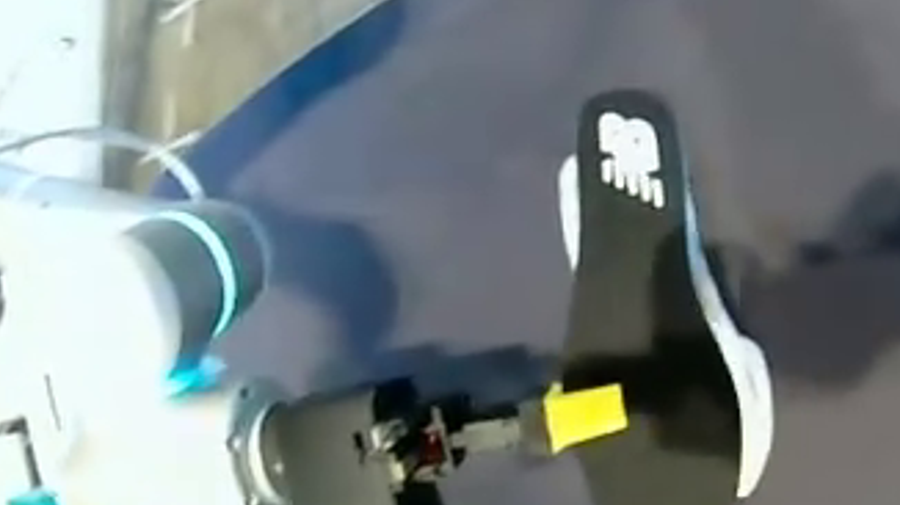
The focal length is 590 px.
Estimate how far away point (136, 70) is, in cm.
203.6
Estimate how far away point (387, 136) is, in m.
0.570
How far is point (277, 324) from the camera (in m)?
0.664
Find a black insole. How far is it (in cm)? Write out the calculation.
Location: (663, 478)
Endpoints: (565, 342), (703, 318)
Apparent size = √((703 − 565)² + (342 − 318)²) = 140 px
Real size ≈ 7.1 cm
Distance = focal length × real size / apparent size = 590 × 7.1 / 140 = 29.9 cm
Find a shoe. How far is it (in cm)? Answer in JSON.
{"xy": [744, 354], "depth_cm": 42.6}
